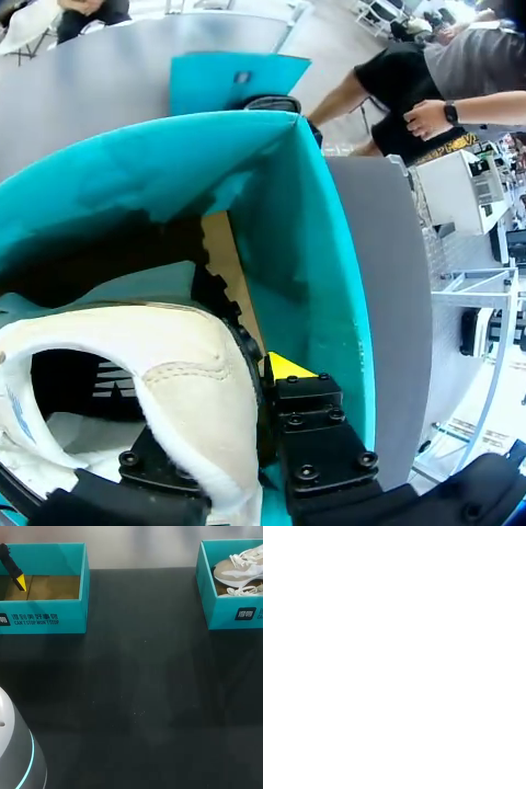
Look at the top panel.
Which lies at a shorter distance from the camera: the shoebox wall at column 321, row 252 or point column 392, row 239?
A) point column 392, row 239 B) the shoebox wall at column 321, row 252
B
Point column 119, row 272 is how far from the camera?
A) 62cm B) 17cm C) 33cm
B
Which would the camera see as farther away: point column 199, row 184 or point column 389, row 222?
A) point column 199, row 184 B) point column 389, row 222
B
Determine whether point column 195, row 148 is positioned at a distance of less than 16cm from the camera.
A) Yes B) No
A
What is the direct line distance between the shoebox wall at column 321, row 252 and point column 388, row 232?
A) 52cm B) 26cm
B
